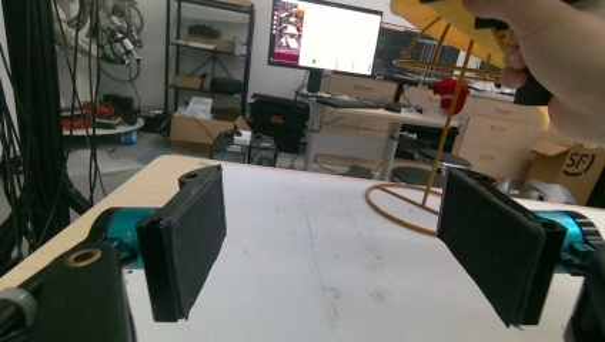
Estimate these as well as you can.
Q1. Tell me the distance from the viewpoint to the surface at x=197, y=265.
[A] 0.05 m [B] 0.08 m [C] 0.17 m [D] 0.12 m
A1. [B]

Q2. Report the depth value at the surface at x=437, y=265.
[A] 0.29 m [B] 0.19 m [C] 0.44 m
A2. [A]

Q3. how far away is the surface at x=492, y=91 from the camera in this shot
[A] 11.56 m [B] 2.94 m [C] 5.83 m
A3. [B]

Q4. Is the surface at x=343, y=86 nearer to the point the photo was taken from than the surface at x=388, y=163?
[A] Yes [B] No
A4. [B]

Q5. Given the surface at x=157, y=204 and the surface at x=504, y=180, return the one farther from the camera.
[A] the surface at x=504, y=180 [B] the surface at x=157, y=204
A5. [A]

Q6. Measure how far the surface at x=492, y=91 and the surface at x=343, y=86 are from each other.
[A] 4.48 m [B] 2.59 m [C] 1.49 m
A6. [C]

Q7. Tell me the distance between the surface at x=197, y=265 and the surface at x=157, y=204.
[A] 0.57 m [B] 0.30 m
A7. [B]

